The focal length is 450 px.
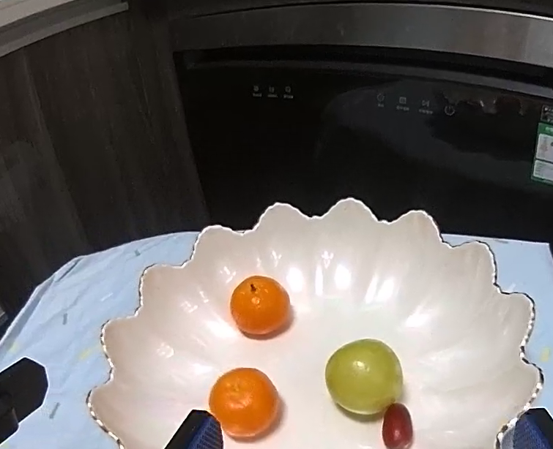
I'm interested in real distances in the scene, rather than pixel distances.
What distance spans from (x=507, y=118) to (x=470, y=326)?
0.24 meters

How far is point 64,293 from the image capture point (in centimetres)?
45.6

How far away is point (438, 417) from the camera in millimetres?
255

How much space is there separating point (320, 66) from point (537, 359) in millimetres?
407

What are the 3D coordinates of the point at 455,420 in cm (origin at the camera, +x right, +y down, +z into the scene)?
(10.8, 12.1, 24.3)

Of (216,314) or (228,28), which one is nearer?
(216,314)

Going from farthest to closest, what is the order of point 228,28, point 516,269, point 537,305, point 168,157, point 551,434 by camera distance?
point 168,157, point 228,28, point 516,269, point 537,305, point 551,434

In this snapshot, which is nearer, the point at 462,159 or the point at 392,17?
the point at 392,17

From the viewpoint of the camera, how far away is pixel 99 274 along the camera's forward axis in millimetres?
477

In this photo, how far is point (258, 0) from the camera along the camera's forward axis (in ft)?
1.75

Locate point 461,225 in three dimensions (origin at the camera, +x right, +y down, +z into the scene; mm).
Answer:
(220, -2, 512)

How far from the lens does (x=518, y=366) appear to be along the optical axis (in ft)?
0.73

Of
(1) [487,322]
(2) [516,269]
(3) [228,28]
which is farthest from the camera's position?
(3) [228,28]

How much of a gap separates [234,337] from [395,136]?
0.991 feet

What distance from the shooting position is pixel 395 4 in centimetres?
42.5

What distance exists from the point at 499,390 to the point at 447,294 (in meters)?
0.10

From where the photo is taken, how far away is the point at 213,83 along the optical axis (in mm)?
658

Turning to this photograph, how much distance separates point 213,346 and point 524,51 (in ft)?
1.27

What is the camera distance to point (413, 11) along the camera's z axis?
1.369 feet

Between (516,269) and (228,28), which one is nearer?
(516,269)

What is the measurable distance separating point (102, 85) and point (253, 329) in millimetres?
500

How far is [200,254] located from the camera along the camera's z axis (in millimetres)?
372

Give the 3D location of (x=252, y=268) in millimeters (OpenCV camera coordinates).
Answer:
(-21, 37, 380)
